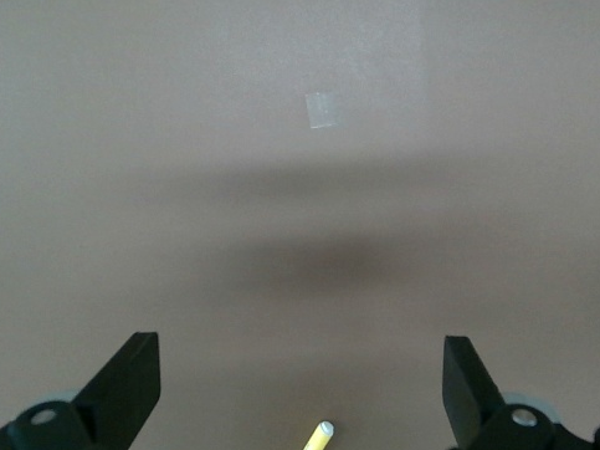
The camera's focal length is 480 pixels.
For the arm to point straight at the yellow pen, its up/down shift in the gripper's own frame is 8.5 inches down.
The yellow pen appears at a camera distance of 17.6 inches.
